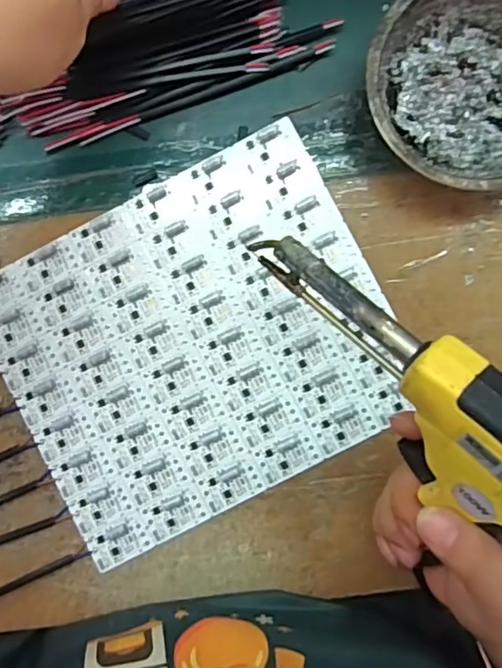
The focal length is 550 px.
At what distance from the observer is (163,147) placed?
35.5 cm

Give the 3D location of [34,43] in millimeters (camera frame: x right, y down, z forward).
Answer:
(-96, -128, 236)

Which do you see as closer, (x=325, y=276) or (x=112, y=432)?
(x=325, y=276)

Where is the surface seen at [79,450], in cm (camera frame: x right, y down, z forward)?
(-11.1, 7.5, 34.9)

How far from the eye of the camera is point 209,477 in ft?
1.149

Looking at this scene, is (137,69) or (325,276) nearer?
(325,276)

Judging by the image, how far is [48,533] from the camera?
13.80 inches

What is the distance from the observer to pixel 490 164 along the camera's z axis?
0.351 meters

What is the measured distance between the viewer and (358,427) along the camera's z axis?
35.2 cm

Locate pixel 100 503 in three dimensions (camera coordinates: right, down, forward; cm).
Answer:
(-9.8, 10.9, 35.0)

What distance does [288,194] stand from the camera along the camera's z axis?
35.3 centimetres

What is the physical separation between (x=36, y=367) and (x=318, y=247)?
19.7cm

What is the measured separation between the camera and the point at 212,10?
1.133ft

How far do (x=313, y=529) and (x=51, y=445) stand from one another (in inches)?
6.89

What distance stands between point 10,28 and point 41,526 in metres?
0.284

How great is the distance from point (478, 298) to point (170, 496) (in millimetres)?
231

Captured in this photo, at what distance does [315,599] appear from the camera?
1.147ft

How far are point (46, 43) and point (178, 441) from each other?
0.232 metres

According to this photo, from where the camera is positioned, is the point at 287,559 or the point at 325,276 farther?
the point at 287,559

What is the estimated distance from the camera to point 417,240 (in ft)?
1.163
